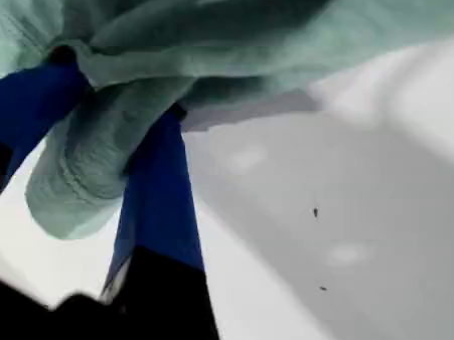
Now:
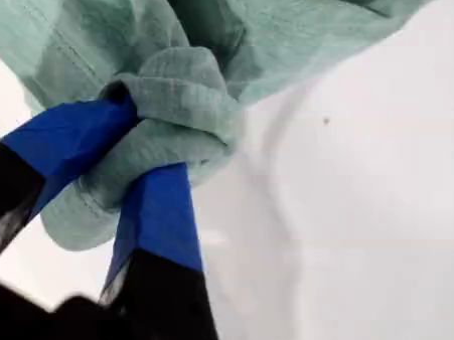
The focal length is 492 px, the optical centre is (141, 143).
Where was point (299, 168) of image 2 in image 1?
out of view
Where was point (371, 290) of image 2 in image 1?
out of view
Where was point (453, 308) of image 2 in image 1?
out of view
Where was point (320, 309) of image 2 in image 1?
out of view
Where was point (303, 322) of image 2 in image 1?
out of view
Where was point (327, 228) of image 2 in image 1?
out of view
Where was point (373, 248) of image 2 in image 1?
out of view
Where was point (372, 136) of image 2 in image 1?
out of view
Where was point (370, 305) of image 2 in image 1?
out of view
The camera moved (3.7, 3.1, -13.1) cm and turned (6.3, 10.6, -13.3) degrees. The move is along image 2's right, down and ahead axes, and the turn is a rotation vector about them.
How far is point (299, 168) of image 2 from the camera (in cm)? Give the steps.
Same point in image 1: out of view, so can't triangulate
Estimated depth ≈ 22.2 cm
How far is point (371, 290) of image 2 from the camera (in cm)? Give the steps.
Same point in image 1: out of view, so can't triangulate
Estimated depth ≈ 23.8 cm
